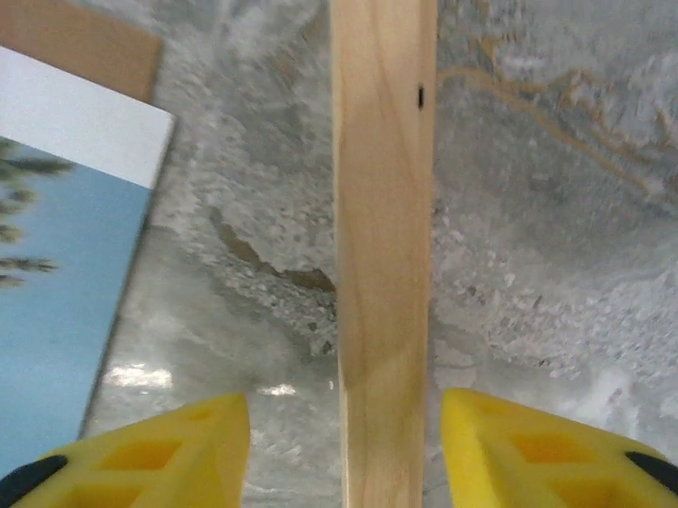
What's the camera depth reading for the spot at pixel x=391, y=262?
The spot at pixel x=391, y=262 sits 87 millimeters from the camera.

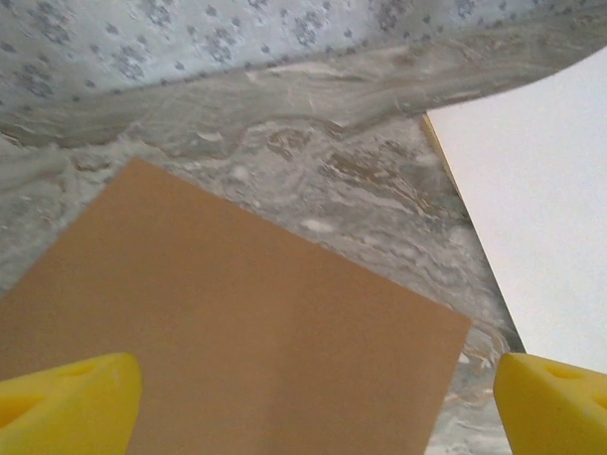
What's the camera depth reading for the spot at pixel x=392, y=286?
The spot at pixel x=392, y=286 sits 371 millimeters from the camera.

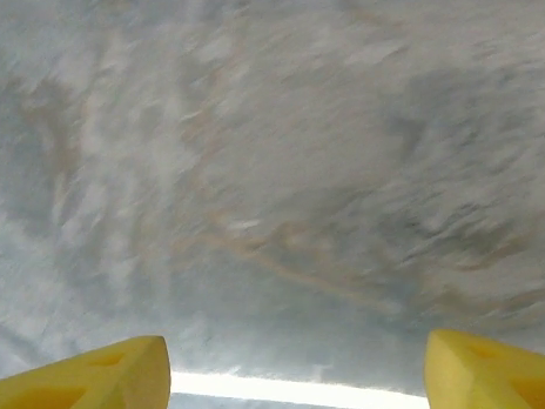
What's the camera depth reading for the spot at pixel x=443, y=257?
The spot at pixel x=443, y=257 sits 118 millimeters from the camera.

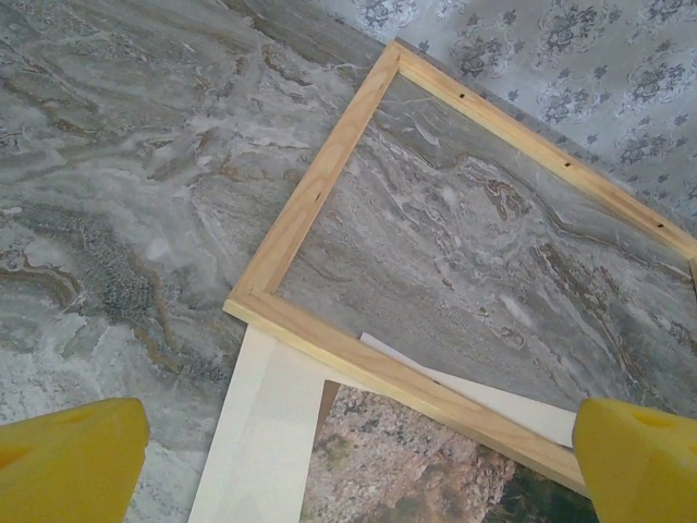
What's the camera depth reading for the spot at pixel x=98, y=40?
The spot at pixel x=98, y=40 sits 300 millimeters from the camera.

